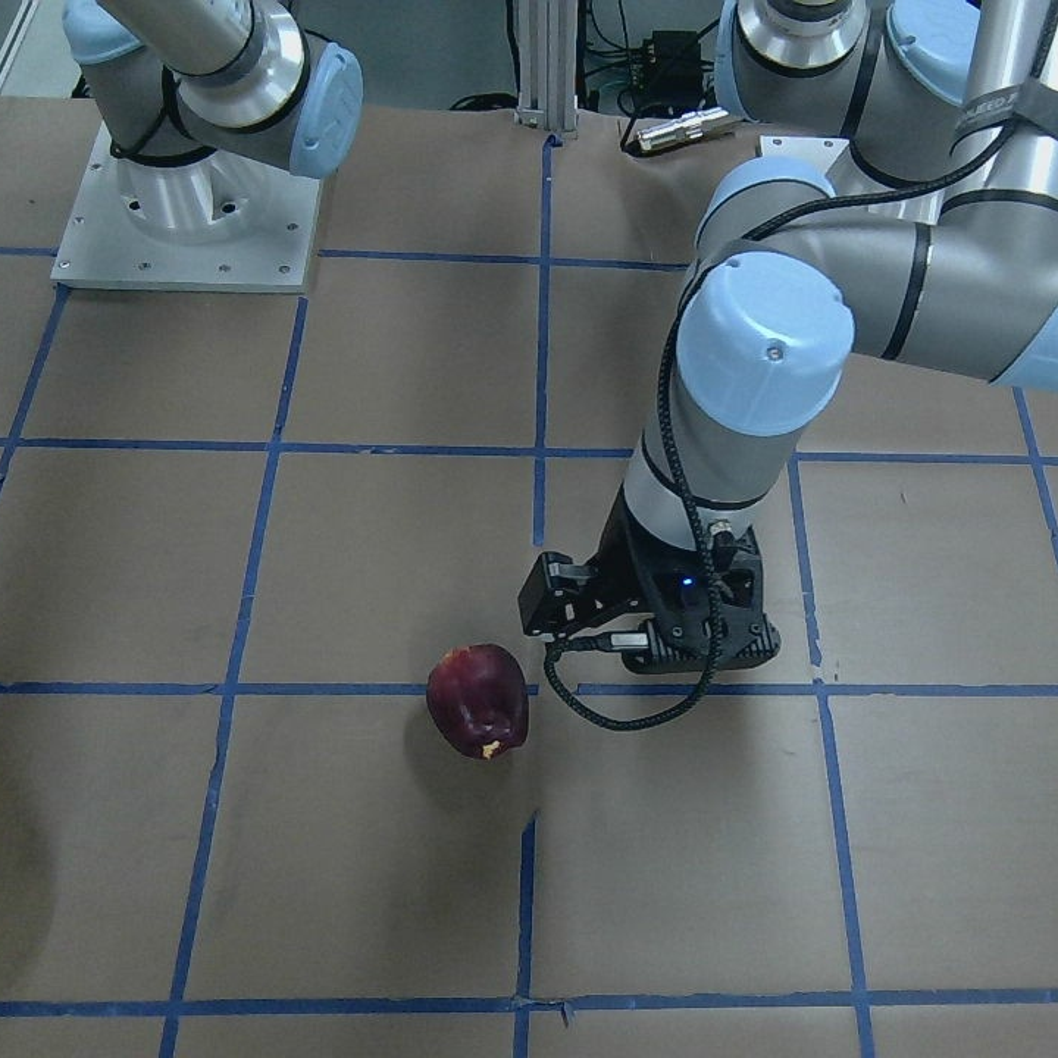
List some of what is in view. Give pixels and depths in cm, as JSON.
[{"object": "aluminium frame post", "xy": [547, 83], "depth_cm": 114.5}, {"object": "black power adapter box", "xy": [670, 68], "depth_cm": 224.2}]
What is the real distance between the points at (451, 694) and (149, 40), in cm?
53.5
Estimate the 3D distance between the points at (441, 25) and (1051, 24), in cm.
211.2
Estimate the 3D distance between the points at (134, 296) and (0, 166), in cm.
26.0
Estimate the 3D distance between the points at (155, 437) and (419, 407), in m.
0.245
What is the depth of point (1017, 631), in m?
0.900
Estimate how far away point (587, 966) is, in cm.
74.6
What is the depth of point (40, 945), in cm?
73.9
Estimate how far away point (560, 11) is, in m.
1.063
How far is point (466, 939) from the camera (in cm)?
75.1
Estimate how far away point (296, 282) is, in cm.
104.9
